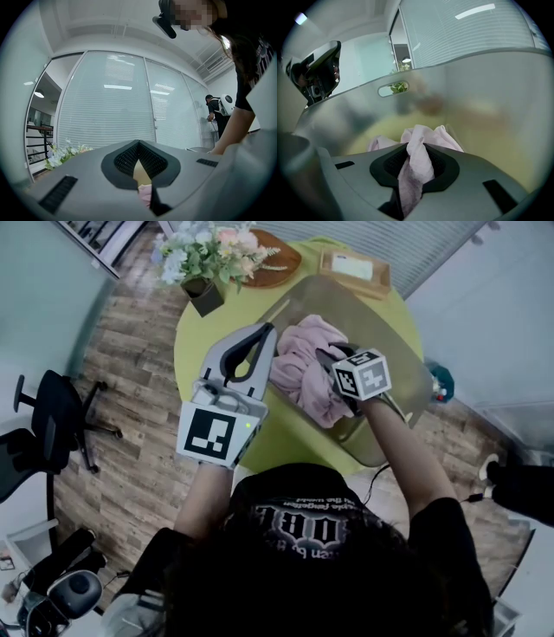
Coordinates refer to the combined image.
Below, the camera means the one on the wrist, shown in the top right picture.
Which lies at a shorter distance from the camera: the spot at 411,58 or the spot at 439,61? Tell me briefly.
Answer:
Pretty sure it's the spot at 439,61.
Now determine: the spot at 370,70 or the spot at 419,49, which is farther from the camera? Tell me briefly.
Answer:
The spot at 370,70 is further.
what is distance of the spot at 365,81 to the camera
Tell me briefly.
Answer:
The camera is 1319 mm from the spot at 365,81.
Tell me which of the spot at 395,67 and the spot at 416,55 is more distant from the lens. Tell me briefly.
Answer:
The spot at 395,67 sits farther back.
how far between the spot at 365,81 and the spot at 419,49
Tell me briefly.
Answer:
Just about 1484 mm.
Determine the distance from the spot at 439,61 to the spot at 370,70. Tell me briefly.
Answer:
Around 1641 mm, point to point.
